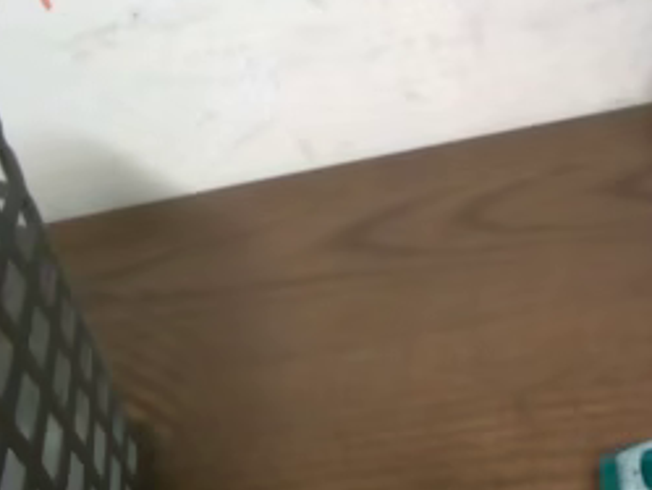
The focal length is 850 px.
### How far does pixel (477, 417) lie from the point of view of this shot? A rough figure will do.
46 cm

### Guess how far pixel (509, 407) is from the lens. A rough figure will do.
46 cm

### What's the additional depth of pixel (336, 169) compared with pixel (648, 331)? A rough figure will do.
21 cm

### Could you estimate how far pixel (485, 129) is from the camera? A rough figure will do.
67 cm

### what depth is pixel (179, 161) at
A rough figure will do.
69 cm

